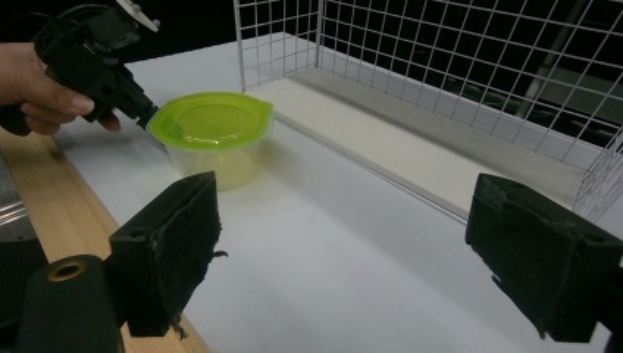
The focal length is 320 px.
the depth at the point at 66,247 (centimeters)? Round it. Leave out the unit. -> 25
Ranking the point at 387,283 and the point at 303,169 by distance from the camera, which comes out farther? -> point at 303,169
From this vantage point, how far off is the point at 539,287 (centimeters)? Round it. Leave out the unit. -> 7
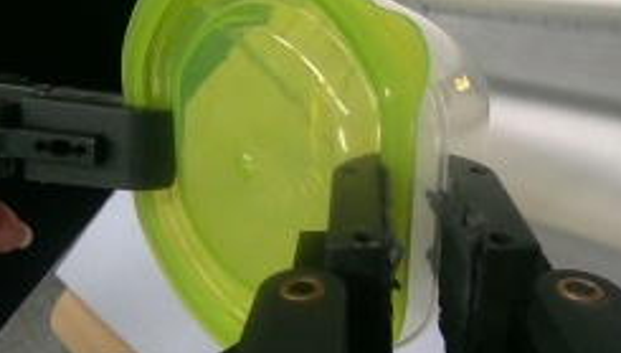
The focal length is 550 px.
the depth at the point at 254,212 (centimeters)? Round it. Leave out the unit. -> 16
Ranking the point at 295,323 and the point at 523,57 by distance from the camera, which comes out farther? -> point at 523,57
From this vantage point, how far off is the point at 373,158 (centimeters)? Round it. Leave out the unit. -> 11
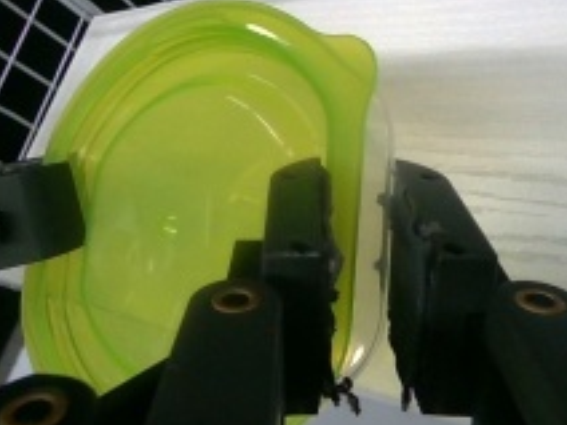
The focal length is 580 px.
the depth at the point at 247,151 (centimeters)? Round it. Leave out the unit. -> 14
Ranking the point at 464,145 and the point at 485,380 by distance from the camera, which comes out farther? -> point at 464,145
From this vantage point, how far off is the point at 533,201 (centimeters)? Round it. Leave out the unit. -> 18
